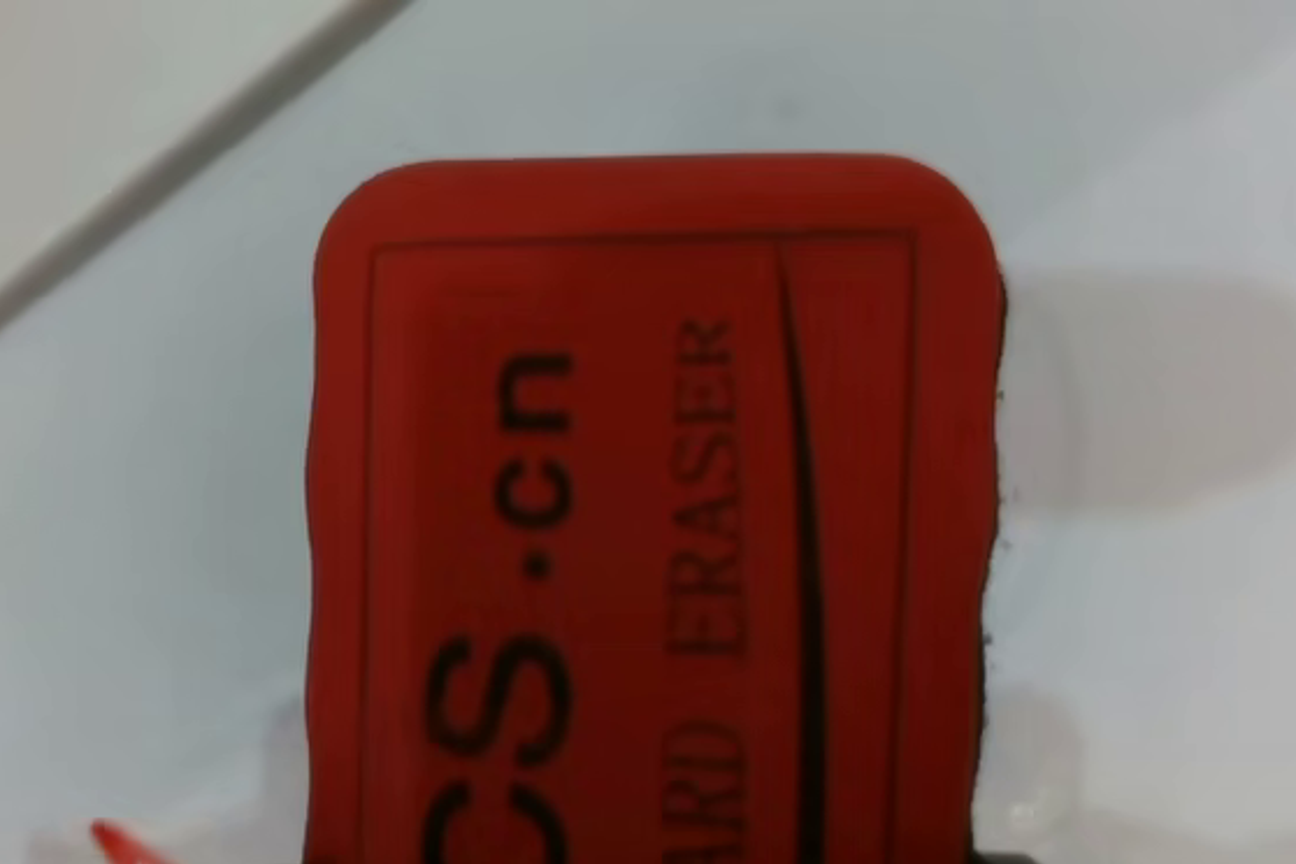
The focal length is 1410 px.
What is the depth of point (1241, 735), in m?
0.179
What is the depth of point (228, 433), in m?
0.174
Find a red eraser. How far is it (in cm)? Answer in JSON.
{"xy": [651, 451], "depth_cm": 10.1}
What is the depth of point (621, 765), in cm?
10.2
